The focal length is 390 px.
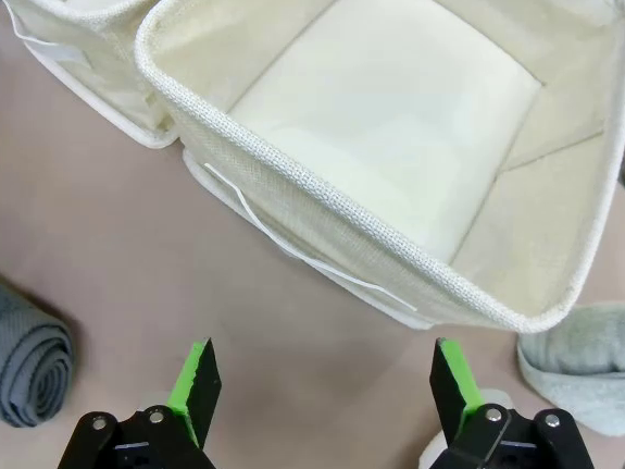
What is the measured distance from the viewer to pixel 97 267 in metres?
0.247

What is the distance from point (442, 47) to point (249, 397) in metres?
0.327

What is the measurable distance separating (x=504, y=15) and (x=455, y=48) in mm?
58

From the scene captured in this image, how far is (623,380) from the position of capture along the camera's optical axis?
17.0 cm

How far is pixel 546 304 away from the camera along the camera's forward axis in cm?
14.7

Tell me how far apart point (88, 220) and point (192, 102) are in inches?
6.70

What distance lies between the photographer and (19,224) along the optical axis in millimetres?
244

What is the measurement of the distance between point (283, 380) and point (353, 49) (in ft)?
0.855

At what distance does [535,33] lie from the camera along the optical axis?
28.0 cm

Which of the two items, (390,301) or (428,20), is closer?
(390,301)

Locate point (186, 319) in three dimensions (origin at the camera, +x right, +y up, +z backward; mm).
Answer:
(-84, -56, -249)

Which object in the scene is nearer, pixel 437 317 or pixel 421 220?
pixel 437 317

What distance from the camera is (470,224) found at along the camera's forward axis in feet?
0.933

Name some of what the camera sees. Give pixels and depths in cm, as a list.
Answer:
- grey-green cone (599, 357): 18.3 cm

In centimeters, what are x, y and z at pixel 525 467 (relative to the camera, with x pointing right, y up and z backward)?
(5.9, -6.4, -8.4)

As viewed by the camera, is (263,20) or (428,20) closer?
(263,20)

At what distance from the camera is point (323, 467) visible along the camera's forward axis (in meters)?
0.241

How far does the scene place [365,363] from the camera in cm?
25.9
